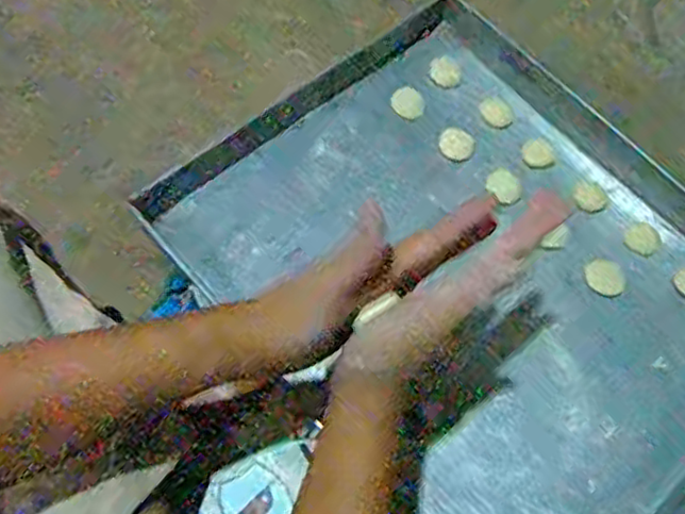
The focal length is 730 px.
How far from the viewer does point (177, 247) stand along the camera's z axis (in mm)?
721

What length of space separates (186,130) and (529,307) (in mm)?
374

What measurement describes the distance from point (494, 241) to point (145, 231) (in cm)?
33.9

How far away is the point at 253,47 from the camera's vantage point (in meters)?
0.754

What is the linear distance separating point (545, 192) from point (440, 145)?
0.389 ft

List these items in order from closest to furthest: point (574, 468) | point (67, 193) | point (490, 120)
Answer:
1. point (574, 468)
2. point (67, 193)
3. point (490, 120)

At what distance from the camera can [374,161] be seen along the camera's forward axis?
76.5 cm

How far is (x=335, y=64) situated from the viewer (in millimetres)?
758

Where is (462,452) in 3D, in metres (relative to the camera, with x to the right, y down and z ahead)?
(0.107, 0.175, 0.642)

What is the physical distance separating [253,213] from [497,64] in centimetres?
30.8

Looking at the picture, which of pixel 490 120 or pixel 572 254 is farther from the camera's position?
pixel 490 120

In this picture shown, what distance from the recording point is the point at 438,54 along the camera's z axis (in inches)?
31.18

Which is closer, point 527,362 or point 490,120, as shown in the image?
point 527,362

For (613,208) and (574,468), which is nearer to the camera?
(574,468)

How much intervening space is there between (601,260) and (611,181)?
9.7 centimetres

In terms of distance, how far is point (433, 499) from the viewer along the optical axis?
0.623 m

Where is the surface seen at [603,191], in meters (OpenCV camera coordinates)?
(0.269, -0.068, 0.744)

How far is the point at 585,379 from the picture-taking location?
654mm

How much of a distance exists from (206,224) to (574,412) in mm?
392

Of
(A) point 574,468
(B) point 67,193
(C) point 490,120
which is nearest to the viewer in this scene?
(A) point 574,468

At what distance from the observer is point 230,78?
741mm

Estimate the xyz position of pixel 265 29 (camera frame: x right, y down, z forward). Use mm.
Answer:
(-78, -233, 764)

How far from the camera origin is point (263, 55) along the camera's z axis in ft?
2.488
